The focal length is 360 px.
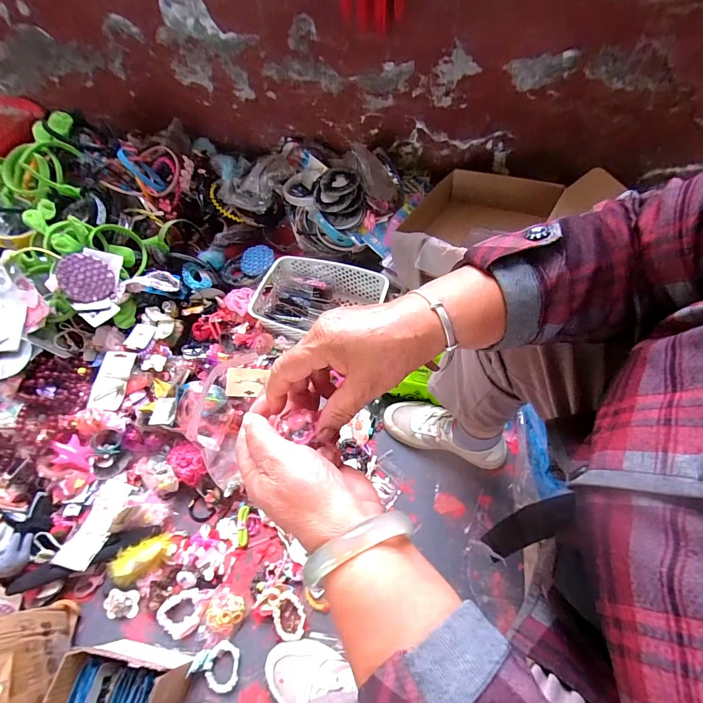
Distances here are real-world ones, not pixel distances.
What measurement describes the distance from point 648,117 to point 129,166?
49.98 inches

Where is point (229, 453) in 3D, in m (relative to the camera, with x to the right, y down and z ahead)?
(-0.244, 0.204, 0.727)

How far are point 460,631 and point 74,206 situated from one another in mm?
1147

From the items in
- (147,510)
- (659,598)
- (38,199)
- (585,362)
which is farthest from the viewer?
(38,199)

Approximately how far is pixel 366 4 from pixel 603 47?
0.53m

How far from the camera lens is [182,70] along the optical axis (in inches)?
41.22

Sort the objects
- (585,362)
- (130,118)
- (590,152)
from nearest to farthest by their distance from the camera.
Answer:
(585,362) → (590,152) → (130,118)

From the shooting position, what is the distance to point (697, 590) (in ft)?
0.53

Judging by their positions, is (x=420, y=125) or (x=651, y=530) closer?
(x=651, y=530)

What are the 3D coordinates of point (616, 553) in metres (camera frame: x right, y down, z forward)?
(0.148, 0.113, 0.204)

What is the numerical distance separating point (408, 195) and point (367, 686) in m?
0.99

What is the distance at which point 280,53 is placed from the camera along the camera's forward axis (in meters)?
0.96

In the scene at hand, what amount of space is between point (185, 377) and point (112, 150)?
2.019ft

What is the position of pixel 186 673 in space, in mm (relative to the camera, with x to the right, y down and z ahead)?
(-262, 513, 579)

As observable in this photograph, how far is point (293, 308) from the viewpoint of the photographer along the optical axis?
35.35 inches

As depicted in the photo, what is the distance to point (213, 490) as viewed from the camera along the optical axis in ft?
2.32

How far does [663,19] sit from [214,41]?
1.03m

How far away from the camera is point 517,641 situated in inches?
12.18

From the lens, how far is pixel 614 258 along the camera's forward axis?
10.62 inches

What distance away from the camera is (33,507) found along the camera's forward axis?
2.221ft

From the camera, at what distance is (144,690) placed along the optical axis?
20.13 inches

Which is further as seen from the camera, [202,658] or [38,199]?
[38,199]

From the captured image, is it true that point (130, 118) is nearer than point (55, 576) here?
No
